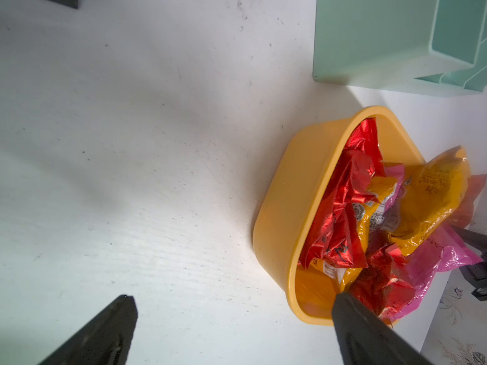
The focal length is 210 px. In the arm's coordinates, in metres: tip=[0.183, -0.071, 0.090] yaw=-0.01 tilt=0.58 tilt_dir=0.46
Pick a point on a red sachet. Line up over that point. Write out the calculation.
Red sachet: at (330, 229)
Going straight down, the gripper lands at: (184, 233)
Gap right in the image ≈ 0.075 m
Gap up in the image ≈ 0.013 m
Image right, in the arm's axes = (cos(yaw), sin(yaw)) = (cos(-0.01), sin(-0.01)) = (1.000, -0.010)
Image up, in the arm's axes = (-sin(yaw), cos(yaw)) = (0.010, 1.000)
Move = gap right * image right + gap up * image up = 0.075 * (1.000, -0.010) + 0.013 * (0.010, 1.000) = (0.075, 0.012) m
New position = tip + move = (0.183, -0.071) + (0.075, 0.012) = (0.258, -0.059) m
Length of the move = sqrt(0.075^2 + 0.012^2) = 0.076 m
Lined up already (within 0.02 m)? 0.076 >= 0.02, so no
